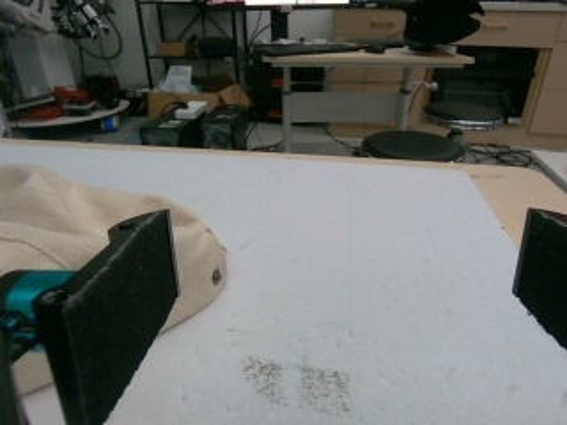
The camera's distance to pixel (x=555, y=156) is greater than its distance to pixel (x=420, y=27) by 0.97 meters.
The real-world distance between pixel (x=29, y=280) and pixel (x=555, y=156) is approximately 3.00 meters.
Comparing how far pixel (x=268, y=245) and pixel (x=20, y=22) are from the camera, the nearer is pixel (x=268, y=245).
